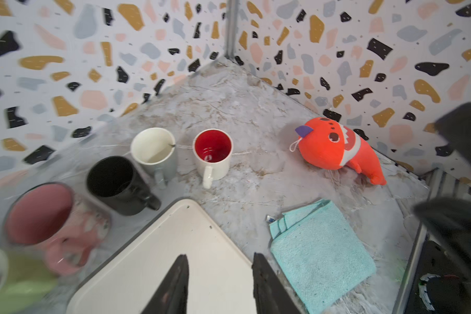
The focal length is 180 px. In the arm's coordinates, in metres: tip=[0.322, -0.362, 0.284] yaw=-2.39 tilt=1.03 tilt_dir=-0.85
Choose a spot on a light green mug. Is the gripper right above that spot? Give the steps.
Light green mug: at (13, 281)
Where the gripper would land: (212, 279)
Gap right in the picture ≈ -0.266 m
Gap up in the picture ≈ -0.002 m
Picture right, in the arm's axes = (cos(yaw), sin(yaw)) = (cos(-2.39), sin(-2.39)) = (-0.731, -0.683)
Picture up, in the arm's axes = (-sin(yaw), cos(yaw)) = (0.683, -0.731)
Move = gap right × picture right + gap up × picture up = -0.266 × (-0.731, -0.683) + (-0.002) × (0.683, -0.731) = (0.193, 0.183) m
New position = tip + move = (0.322, -0.362) + (0.193, 0.183) = (0.515, -0.179) m
Distance to move = √(0.193² + 0.183²) = 0.266 m
Lined up (within 0.02 m)? 0.266 ≥ 0.02, so no
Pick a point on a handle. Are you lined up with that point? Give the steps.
Handle: at (207, 174)
Where the gripper would land: (212, 279)
Gap right in the picture ≈ -0.016 m
Gap up in the picture ≈ 0.166 m
Picture right, in the arm's axes = (cos(yaw), sin(yaw)) = (cos(-2.39), sin(-2.39)) = (-0.731, -0.683)
Picture up, in the arm's axes = (-sin(yaw), cos(yaw)) = (0.683, -0.731)
Move = gap right × picture right + gap up × picture up = -0.016 × (-0.731, -0.683) + 0.166 × (0.683, -0.731) = (0.125, -0.110) m
New position = tip + move = (0.322, -0.362) + (0.125, -0.110) = (0.447, -0.472) m
Distance to move = √(0.125² + (-0.110)²) = 0.167 m
Lined up (within 0.02 m)? 0.167 ≥ 0.02, so no
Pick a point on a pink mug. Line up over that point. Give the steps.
Pink mug: at (51, 224)
Where the gripper would land: (212, 279)
Gap right in the picture ≈ -0.276 m
Gap up in the picture ≈ 0.077 m
Picture right, in the arm's axes = (cos(yaw), sin(yaw)) = (cos(-2.39), sin(-2.39)) = (-0.731, -0.683)
Picture up, in the arm's axes = (-sin(yaw), cos(yaw)) = (0.683, -0.731)
Move = gap right × picture right + gap up × picture up = -0.276 × (-0.731, -0.683) + 0.077 × (0.683, -0.731) = (0.254, 0.132) m
New position = tip + move = (0.322, -0.362) + (0.254, 0.132) = (0.576, -0.230) m
Distance to move = √(0.254² + 0.132²) = 0.286 m
Already lined up (within 0.02 m)? 0.286 ≥ 0.02, so no
